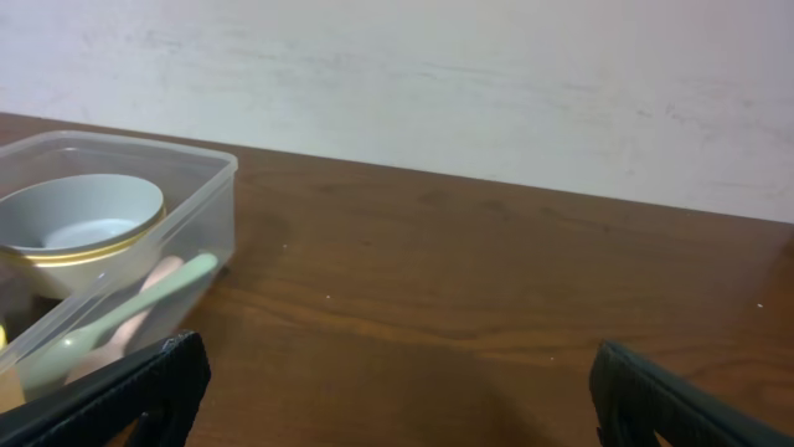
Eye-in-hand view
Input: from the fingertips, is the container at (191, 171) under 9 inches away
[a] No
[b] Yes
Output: a
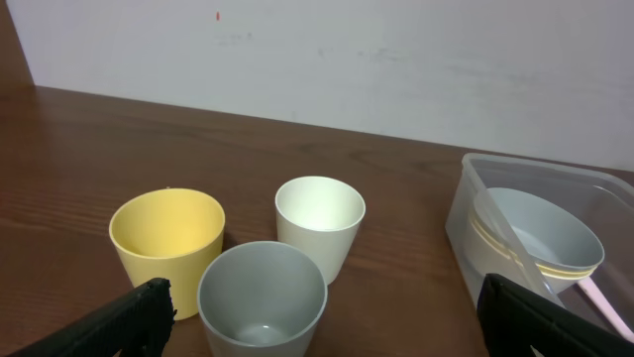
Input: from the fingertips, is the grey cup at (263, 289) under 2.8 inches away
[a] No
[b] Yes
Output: a
